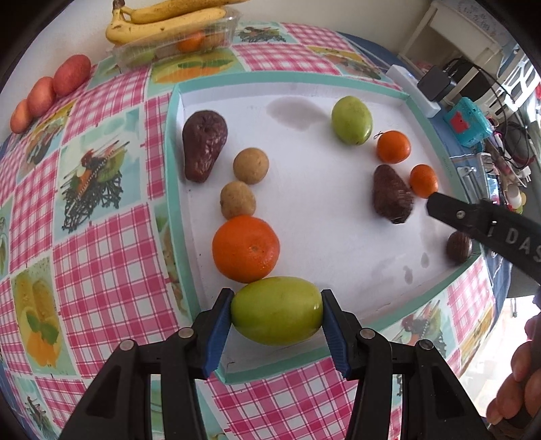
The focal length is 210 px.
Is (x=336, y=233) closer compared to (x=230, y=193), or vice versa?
(x=230, y=193)

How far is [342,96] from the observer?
0.19 m

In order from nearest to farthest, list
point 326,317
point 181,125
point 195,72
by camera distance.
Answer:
point 326,317
point 181,125
point 195,72

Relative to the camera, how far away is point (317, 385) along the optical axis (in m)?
0.12

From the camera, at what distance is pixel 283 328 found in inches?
3.90

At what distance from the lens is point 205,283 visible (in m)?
0.13

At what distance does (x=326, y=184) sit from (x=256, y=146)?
0.212 ft

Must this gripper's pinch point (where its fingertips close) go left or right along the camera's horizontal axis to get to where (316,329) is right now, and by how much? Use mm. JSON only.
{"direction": "right", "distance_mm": 24}

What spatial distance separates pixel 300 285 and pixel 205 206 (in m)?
0.09

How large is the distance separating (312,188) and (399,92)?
20.8 cm

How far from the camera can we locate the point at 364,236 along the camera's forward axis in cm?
15.6

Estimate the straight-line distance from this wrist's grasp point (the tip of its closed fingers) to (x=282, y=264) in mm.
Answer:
20

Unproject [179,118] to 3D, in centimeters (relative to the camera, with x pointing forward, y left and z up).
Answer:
(14.2, 8.1, 10.2)

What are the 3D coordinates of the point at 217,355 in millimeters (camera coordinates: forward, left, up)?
(82, 26, -53)

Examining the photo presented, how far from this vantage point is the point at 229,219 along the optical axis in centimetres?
11.9

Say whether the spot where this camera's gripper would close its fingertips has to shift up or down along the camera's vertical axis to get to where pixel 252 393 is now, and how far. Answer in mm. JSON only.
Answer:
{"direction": "down", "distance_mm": 75}

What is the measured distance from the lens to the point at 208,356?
70 mm

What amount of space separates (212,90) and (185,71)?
77mm

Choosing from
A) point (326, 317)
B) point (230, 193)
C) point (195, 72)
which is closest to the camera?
point (326, 317)

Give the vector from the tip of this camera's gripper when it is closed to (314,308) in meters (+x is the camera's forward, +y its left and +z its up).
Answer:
(-0.026, -0.022, -0.002)

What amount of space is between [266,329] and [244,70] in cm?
25.2

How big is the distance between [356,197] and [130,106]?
0.25 meters

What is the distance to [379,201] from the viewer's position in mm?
152

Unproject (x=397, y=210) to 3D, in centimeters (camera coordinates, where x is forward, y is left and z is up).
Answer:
(13.7, -9.5, 2.2)

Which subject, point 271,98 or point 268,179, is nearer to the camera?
point 268,179

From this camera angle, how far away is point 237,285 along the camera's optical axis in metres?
0.13
